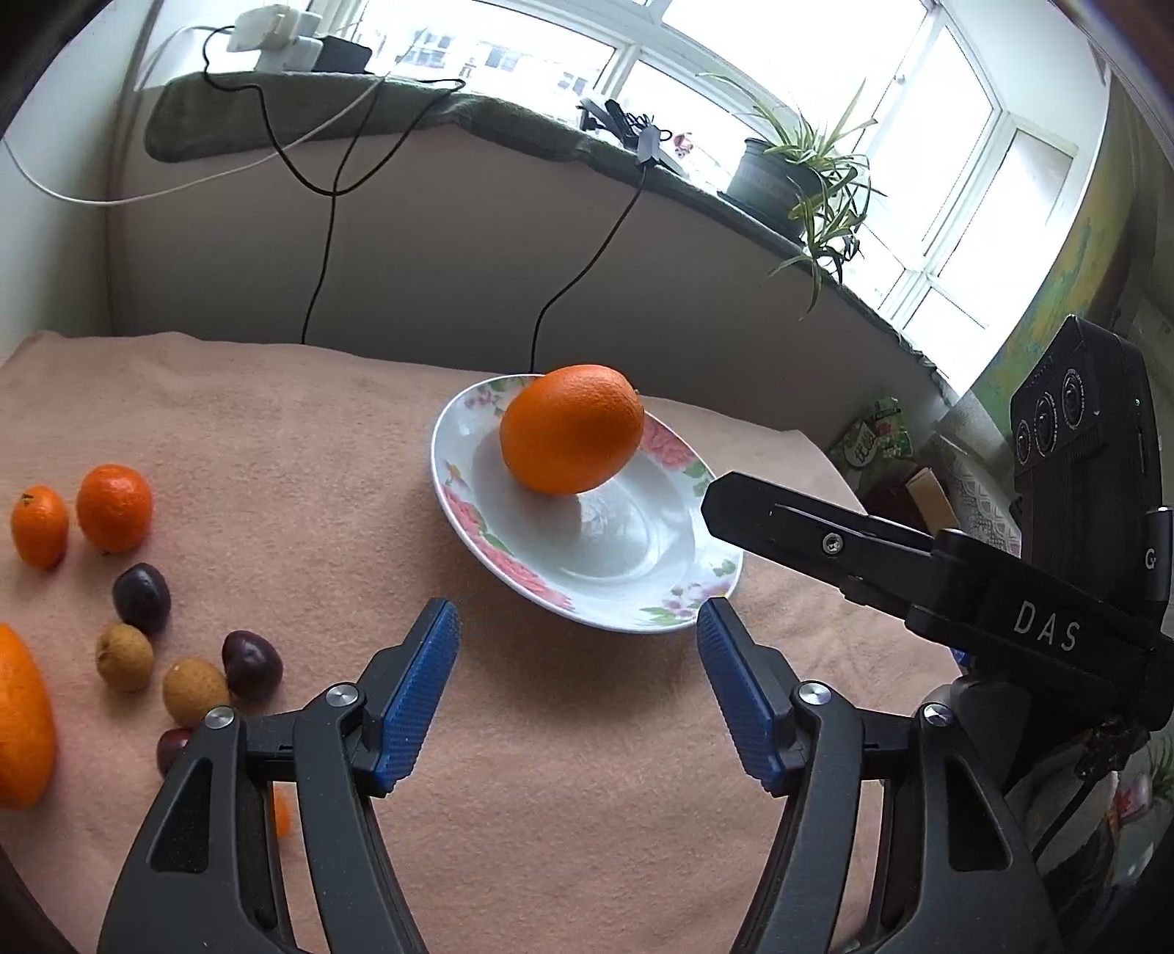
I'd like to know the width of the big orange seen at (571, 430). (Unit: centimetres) 7.5 centimetres.
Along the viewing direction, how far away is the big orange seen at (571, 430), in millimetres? 208 millimetres.
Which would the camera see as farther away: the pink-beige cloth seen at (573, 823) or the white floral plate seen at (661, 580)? The white floral plate.
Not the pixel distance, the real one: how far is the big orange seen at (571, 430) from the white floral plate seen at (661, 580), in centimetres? 8.8 centimetres.
